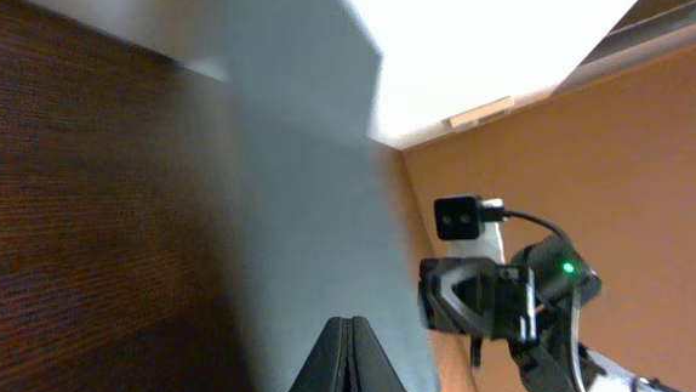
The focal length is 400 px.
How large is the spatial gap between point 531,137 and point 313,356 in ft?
2.935

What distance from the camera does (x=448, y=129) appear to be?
2.792 ft

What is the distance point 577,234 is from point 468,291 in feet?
1.992

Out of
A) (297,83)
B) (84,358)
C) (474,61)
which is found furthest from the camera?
(474,61)

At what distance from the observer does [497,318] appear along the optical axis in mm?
335

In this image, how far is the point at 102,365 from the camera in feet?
0.494

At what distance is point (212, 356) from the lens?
0.667 ft

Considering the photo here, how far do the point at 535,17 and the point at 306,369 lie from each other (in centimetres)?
43.1

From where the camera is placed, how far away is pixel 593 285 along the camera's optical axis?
38.9 centimetres

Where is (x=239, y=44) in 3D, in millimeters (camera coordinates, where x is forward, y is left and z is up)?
(265, 73, 102)

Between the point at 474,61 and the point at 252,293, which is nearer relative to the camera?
the point at 252,293

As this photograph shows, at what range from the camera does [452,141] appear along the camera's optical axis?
911mm

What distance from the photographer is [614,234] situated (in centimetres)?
79.6

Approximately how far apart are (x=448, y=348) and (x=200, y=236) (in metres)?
0.642

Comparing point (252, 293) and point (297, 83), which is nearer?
point (252, 293)

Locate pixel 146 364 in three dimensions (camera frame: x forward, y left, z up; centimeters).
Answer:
(16.8, 8.6, -7.2)

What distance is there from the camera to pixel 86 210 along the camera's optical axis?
0.542ft

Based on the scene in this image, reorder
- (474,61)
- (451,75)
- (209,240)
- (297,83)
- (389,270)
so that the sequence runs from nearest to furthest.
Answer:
(209,240) < (297,83) < (474,61) < (451,75) < (389,270)

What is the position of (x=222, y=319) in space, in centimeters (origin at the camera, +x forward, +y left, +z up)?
(21.8, 7.0, -6.9)

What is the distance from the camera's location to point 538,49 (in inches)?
19.45

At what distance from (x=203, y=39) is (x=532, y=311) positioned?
1.102 ft

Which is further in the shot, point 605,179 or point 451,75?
point 605,179
